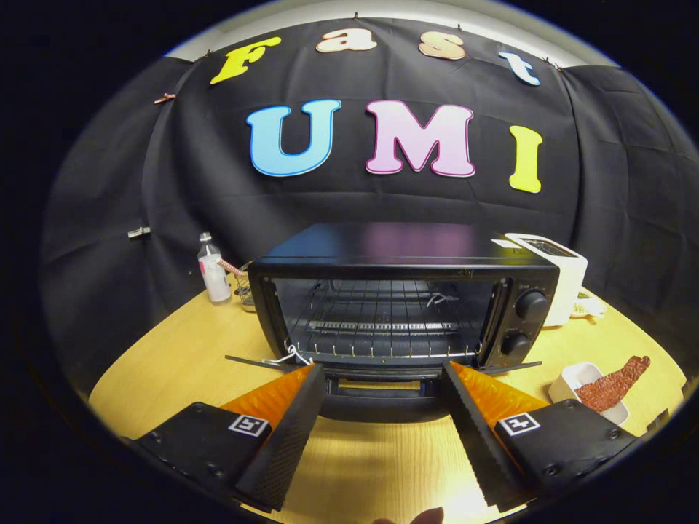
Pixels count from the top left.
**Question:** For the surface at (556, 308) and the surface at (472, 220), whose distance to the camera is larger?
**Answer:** surface at (472, 220)

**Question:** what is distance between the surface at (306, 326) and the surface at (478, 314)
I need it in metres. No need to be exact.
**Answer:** 0.25

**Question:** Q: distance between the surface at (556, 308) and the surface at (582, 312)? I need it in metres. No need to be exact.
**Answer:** 0.12

